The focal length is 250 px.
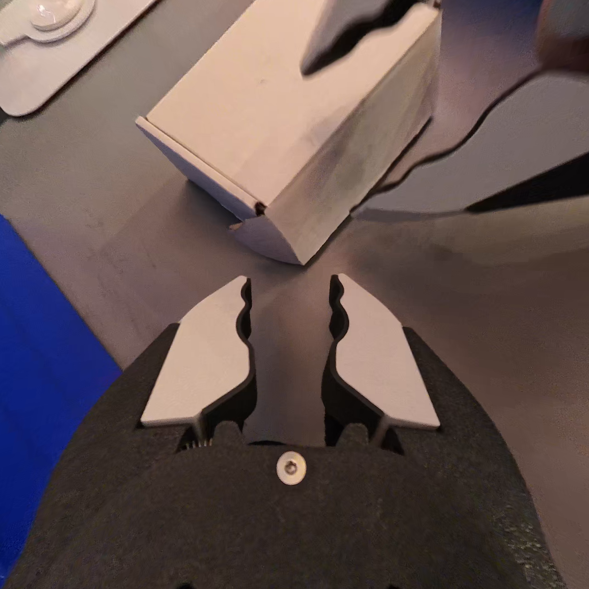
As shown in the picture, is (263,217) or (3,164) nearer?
(263,217)

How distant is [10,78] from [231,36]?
282 millimetres

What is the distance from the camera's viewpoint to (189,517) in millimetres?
43

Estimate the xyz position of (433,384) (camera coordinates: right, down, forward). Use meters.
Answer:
(0.040, 0.026, 0.071)

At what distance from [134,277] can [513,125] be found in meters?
0.228

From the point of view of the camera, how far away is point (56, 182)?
0.732 feet

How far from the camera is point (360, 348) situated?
8.3 centimetres

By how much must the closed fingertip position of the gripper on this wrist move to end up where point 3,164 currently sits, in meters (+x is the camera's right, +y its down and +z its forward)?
(-0.279, -0.117, 0.094)

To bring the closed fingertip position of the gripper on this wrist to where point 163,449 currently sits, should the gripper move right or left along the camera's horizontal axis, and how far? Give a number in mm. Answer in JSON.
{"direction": "left", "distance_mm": 28}

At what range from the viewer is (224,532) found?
0.041m

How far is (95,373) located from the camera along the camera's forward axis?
0.152m

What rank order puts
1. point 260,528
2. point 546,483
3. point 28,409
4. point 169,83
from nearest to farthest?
point 260,528, point 28,409, point 546,483, point 169,83

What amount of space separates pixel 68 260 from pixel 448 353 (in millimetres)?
292

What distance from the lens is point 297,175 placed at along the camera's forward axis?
127 millimetres

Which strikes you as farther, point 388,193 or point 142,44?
point 142,44

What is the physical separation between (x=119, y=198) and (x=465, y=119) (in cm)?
27.7

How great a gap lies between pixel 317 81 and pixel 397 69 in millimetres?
42

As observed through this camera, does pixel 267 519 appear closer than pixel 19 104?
Yes

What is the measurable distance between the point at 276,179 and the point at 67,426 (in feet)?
0.495

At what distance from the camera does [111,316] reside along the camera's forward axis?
188 mm

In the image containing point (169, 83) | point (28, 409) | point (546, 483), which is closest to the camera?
point (28, 409)

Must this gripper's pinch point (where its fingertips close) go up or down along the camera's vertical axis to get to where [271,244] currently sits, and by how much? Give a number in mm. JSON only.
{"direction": "up", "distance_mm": 24}

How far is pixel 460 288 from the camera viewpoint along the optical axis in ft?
0.512

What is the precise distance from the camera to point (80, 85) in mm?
245

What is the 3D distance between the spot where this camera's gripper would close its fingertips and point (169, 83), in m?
0.234

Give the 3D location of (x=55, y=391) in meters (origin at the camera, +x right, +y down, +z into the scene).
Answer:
(-0.115, 0.047, 0.119)

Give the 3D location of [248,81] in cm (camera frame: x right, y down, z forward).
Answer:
(-2.7, -12.5, 14.4)
